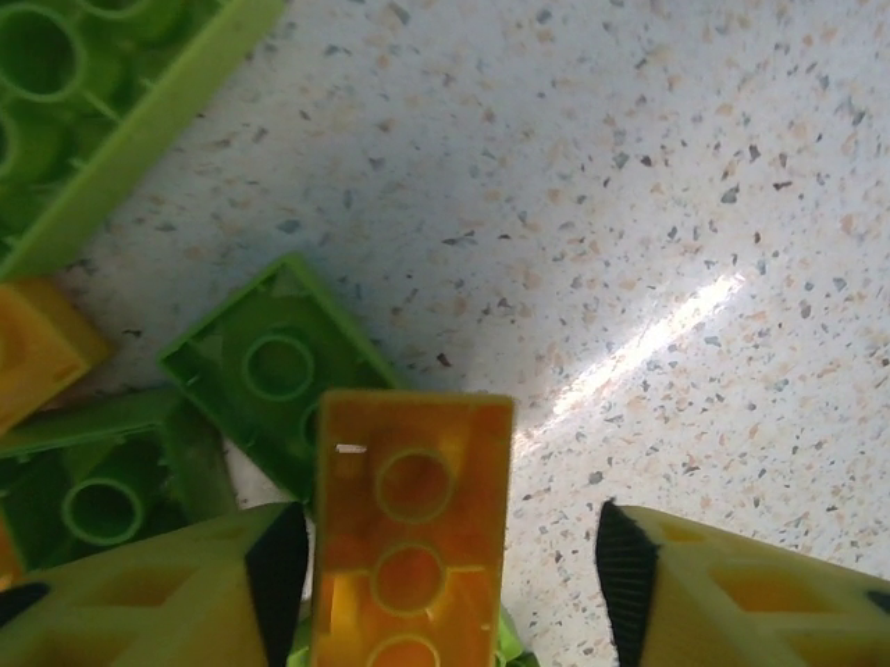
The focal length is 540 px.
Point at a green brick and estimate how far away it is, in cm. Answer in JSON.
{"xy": [257, 361], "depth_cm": 10.2}
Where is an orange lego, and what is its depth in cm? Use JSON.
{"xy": [412, 464], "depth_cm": 8.6}
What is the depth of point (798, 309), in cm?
12.5
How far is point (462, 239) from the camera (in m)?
0.112
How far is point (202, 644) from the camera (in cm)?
5.7
